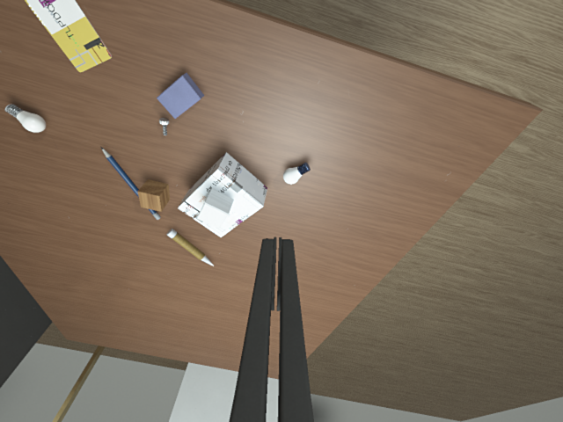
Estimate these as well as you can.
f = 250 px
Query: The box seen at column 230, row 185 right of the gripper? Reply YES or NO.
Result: NO
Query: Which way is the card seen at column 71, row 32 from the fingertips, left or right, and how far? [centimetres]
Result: 24.0 left
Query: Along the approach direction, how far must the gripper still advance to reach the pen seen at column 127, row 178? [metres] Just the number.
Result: 0.265
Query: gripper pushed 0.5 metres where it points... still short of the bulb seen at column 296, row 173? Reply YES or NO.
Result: NO
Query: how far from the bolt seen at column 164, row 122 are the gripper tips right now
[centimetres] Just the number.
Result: 30.8
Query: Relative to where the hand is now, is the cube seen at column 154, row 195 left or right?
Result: left
